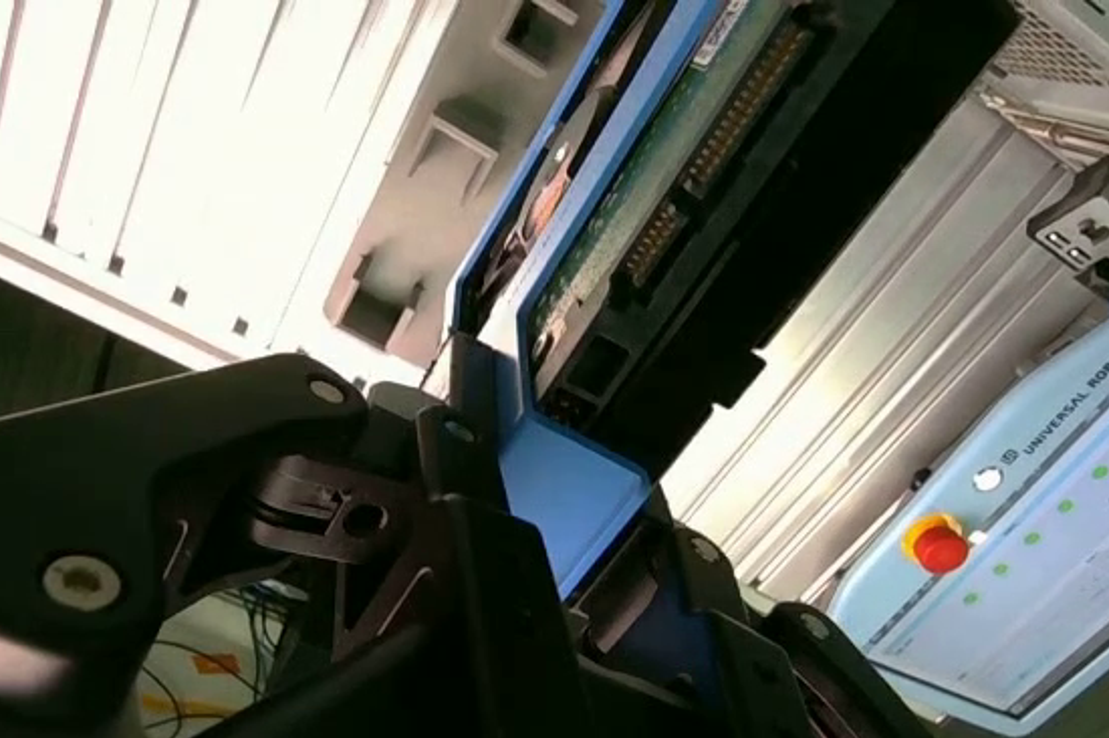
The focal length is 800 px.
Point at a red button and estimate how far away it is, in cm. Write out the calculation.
Location: (940, 549)
Edges: (923, 532), (959, 567)
Apparent size = sqrt((959 - 923)^2 + (567 - 532)^2) = 50 px
Real size: about 3.1 cm
Distance = focal length * real size / apparent size = 800 * 3.1 / 50 = 49.6 cm
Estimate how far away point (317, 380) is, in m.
0.110
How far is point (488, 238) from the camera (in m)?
0.237
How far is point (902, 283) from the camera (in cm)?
46.1
